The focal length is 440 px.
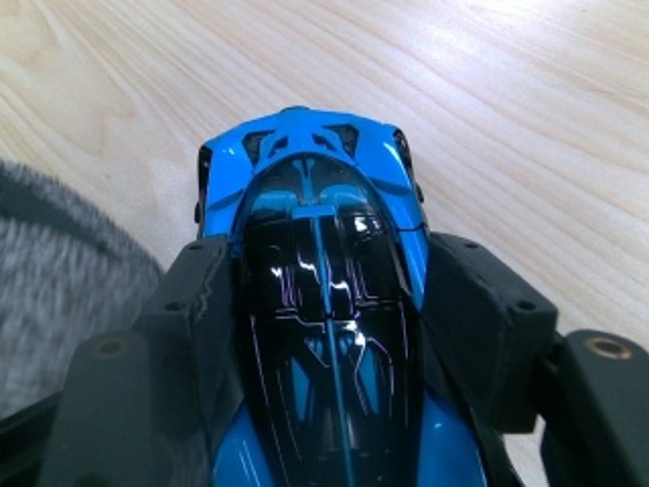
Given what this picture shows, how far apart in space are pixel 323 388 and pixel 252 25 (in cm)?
19.7

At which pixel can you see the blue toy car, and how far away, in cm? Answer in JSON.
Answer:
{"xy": [315, 305], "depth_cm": 8.5}

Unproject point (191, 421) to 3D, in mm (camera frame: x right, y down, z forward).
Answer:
(-22, 29, 70)

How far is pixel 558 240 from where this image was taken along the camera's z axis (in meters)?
0.149

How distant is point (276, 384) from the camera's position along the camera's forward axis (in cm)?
8.1

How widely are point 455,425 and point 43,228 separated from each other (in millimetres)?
96

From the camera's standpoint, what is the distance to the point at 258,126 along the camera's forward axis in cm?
14.8

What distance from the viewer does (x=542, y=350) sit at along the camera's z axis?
69 millimetres

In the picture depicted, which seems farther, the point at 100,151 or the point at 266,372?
the point at 100,151

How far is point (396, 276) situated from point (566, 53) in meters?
0.168

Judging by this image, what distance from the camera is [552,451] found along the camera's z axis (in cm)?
6.9

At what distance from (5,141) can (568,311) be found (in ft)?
0.727

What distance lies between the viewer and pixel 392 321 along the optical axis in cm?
8.6

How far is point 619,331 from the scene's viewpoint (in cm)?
13.2

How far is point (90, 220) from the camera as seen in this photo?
0.346 feet

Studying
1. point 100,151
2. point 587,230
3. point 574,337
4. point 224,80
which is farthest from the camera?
point 224,80

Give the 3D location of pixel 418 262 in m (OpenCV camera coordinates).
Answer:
(0.021, 0.004, 0.100)

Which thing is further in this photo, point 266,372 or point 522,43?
point 522,43
